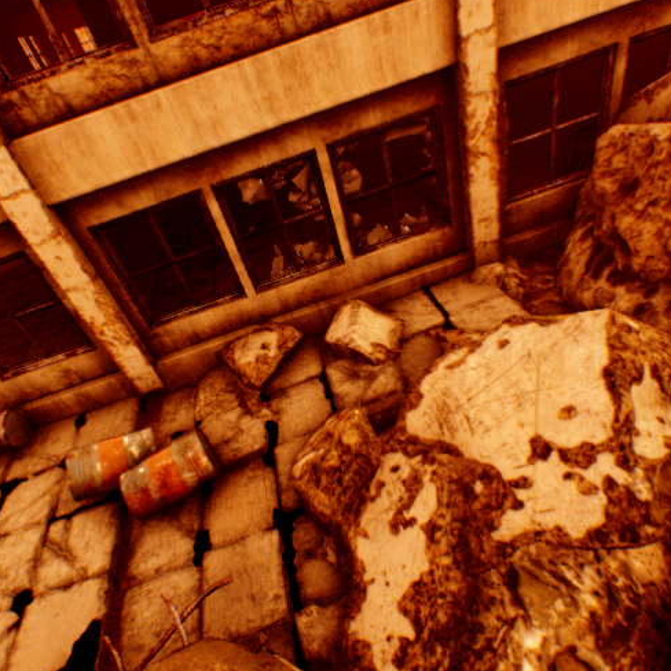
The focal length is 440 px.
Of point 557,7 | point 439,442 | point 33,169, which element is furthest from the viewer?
point 557,7

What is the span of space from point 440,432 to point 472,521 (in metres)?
0.73

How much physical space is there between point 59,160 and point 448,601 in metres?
5.12

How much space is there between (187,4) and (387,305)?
29.3 ft

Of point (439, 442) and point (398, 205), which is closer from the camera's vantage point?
point (439, 442)

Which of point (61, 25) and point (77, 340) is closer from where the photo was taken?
point (77, 340)

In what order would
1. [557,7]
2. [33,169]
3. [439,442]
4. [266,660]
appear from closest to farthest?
[266,660] < [439,442] < [33,169] < [557,7]

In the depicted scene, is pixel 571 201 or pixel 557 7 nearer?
pixel 557 7

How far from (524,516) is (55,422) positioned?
19.6 ft

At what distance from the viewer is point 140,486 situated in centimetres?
431

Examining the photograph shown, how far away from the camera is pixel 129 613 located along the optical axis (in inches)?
161

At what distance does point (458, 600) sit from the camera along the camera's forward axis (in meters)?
3.09

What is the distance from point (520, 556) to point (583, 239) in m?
3.75

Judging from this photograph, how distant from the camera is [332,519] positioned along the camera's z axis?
3914 mm

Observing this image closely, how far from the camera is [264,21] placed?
4.04 metres

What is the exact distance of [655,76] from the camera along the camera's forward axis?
30.9 feet

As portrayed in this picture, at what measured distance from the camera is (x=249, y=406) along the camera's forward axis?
17.9 ft

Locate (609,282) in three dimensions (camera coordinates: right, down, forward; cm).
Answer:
(281, -57, 475)

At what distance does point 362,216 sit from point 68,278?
15.9ft

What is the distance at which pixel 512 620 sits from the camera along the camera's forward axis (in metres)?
2.86

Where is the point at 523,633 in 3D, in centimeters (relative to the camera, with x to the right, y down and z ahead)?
(109, 174, 279)

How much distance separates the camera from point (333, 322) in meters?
5.75

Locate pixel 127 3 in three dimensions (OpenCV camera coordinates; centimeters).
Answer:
(-189, -302, 369)
